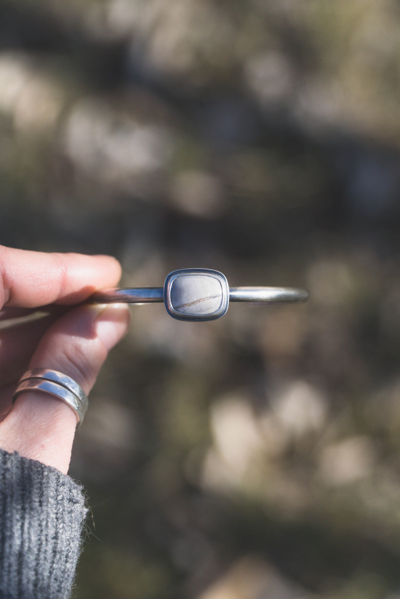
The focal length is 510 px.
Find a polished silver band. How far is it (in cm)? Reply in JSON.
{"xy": [233, 294], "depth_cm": 14.9}
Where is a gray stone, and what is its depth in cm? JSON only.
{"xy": [196, 295], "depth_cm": 14.5}
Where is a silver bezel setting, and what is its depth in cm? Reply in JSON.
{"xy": [194, 274], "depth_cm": 14.9}
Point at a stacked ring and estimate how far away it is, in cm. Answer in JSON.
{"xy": [55, 388], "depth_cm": 14.5}
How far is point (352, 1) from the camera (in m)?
0.222
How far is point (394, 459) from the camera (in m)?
0.223
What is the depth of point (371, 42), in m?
0.223
